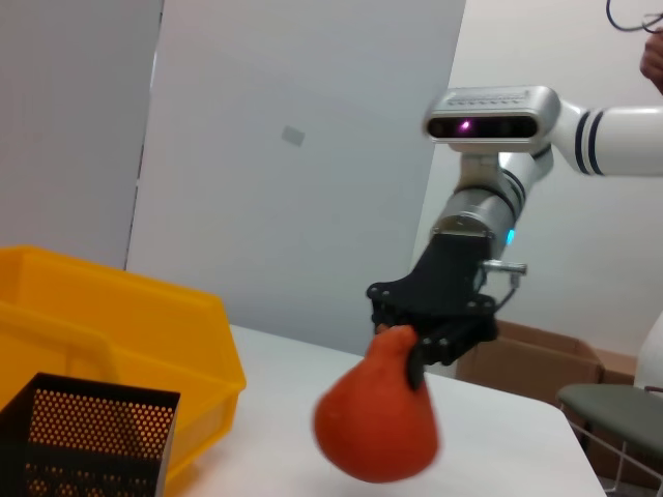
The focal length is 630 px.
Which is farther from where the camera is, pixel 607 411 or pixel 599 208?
pixel 599 208

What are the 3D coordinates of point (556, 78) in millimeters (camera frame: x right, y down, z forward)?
(936, -702, 2568)

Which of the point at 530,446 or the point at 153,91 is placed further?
the point at 153,91

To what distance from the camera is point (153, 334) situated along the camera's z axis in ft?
1.63

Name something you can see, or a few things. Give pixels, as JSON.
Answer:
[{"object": "orange", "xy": [377, 425]}]

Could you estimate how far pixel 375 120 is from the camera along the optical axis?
2.889 ft

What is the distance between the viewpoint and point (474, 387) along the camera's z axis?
774 millimetres

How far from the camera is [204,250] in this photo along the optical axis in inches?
35.32

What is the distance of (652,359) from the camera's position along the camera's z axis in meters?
2.21

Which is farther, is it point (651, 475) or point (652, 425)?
point (651, 475)

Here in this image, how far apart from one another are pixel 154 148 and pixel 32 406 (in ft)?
1.98

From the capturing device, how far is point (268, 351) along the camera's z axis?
76.0cm

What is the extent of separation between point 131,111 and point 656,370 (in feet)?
6.71

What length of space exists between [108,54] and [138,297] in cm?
37.6

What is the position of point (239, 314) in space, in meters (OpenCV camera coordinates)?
(-0.123, 0.091, 0.915)

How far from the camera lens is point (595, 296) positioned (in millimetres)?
2895

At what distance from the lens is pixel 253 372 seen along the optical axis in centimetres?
68.1

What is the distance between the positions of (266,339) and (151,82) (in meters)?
0.38
